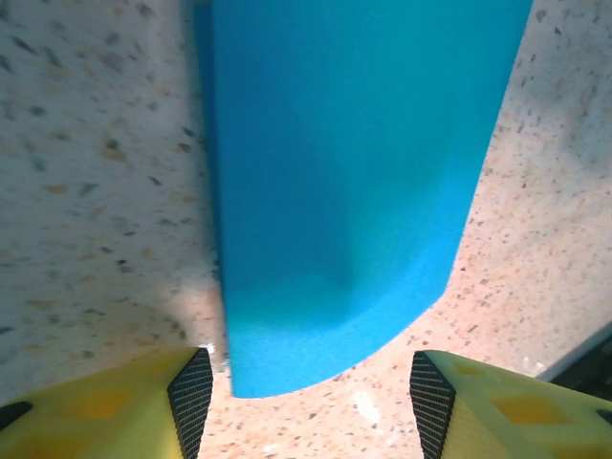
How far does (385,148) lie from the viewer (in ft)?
0.324

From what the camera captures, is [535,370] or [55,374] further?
[535,370]

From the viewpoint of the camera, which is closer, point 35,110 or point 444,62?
point 35,110

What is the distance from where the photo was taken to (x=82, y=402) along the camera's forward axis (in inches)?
2.60

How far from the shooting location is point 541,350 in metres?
0.246

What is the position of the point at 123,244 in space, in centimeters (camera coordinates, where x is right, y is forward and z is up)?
(-3.8, 7.6, -0.3)

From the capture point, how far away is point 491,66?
4.24 inches

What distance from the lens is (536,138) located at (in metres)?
0.137

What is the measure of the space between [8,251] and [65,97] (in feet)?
0.098

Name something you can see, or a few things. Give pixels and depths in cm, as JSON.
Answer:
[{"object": "paper", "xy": [344, 172], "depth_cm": 9.5}]

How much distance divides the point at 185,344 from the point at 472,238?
0.361ft

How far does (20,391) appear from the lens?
0.078 metres

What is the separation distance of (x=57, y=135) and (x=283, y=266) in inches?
2.23

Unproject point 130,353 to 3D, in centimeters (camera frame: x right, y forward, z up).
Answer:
(-4.2, 8.8, -3.0)

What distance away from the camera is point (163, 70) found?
0.067 meters

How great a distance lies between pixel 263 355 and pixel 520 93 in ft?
0.384

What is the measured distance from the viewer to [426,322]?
15.3cm

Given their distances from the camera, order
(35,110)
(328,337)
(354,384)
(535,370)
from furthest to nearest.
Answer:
1. (535,370)
2. (354,384)
3. (328,337)
4. (35,110)
